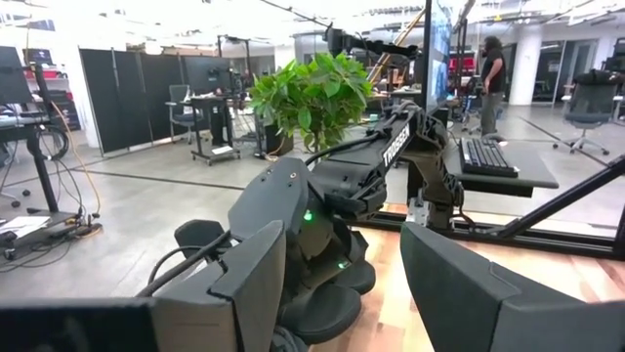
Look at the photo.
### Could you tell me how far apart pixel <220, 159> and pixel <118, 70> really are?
roughly 2.04 metres

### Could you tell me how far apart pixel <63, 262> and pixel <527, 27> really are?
roughly 6.85 metres

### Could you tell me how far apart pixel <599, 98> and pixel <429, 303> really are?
roughly 5.78 metres

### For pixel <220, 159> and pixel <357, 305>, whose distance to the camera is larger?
pixel <220, 159>

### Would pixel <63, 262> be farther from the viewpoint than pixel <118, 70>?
no

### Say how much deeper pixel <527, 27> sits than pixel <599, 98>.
roughly 0.93 metres

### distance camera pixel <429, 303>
roughly 0.08 metres

